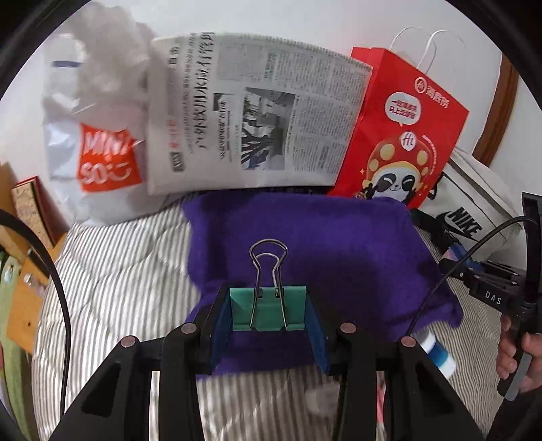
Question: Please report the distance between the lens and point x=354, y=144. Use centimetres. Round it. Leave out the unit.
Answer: 26

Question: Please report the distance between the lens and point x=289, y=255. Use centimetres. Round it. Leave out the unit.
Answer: 26

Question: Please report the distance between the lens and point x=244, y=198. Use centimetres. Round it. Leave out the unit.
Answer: 27

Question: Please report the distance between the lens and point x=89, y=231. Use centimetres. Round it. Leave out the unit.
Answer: 23

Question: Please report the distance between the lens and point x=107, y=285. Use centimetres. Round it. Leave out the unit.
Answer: 19

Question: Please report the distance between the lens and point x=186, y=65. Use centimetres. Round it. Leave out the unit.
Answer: 16

